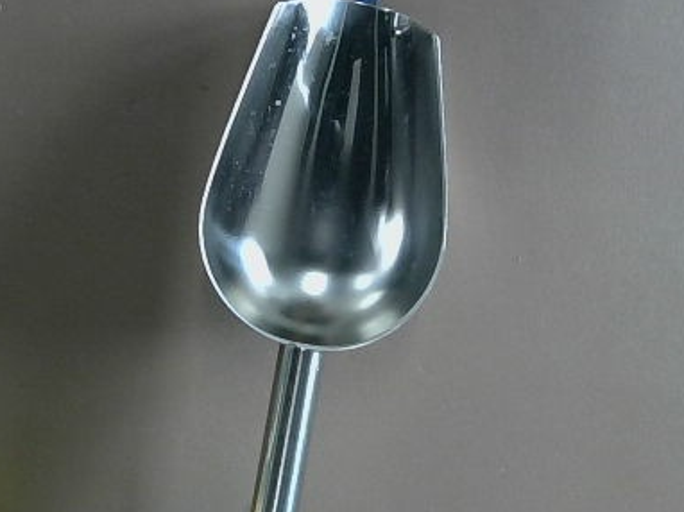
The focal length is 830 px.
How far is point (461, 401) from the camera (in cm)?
37.6
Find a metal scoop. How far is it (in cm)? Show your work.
Position in the image: (324, 196)
Edges: (205, 262), (402, 323)
Apparent size = √((402 - 205)² + (323 - 262)²) = 206 px
True size ≈ 8.1 cm
Depth = focal length · true size / apparent size = 830 · 8.1 / 206 = 32.6 cm
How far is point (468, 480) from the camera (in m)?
0.378
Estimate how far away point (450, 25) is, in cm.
36.6
